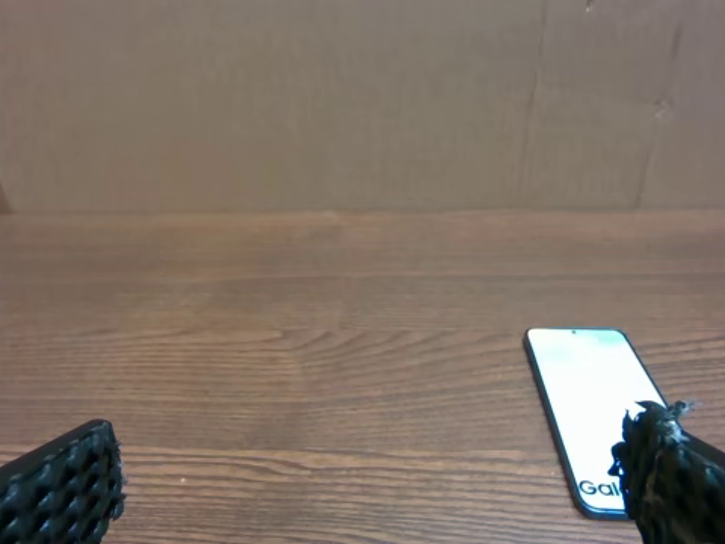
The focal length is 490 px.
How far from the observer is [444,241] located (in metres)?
0.54

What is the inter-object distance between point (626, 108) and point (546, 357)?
14.10 inches

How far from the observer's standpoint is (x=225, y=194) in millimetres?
626

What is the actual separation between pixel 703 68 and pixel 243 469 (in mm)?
607

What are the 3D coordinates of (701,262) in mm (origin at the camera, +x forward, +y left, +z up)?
(487, -337, 10)

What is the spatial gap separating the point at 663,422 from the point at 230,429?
28.3 centimetres

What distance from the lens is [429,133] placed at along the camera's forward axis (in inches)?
22.79

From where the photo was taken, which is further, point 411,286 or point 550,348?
point 411,286

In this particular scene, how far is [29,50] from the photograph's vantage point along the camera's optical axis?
0.55 metres

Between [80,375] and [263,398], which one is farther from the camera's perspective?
[80,375]

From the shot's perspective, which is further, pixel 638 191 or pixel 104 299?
pixel 638 191

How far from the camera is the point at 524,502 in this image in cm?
26.8

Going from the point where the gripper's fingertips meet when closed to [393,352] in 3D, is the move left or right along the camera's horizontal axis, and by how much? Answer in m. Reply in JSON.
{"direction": "right", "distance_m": 0.026}

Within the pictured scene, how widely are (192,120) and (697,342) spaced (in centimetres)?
55.7

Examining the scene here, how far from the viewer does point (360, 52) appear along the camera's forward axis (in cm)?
54.0

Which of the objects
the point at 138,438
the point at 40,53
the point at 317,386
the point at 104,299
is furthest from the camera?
the point at 40,53

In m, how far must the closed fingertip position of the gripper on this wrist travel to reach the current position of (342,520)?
0.19

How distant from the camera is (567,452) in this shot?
28.6 cm

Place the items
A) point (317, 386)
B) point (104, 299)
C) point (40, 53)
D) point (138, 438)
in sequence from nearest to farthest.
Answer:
point (138, 438) < point (317, 386) < point (104, 299) < point (40, 53)

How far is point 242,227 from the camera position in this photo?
1.930ft

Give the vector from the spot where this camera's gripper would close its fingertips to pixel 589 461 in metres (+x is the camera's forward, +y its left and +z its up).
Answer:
(0.185, -0.132, -0.075)

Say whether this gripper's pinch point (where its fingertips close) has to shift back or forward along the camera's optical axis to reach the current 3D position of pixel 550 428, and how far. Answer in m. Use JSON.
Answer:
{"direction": "forward", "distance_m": 0.216}

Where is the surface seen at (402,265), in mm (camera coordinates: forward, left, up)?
(499, -40, 7)

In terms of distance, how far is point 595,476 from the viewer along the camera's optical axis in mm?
271

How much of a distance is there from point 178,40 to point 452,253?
383 mm

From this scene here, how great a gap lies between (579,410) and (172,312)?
33.6 centimetres

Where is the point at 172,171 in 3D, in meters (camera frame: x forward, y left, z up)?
(0.615, 0.239, 0.127)
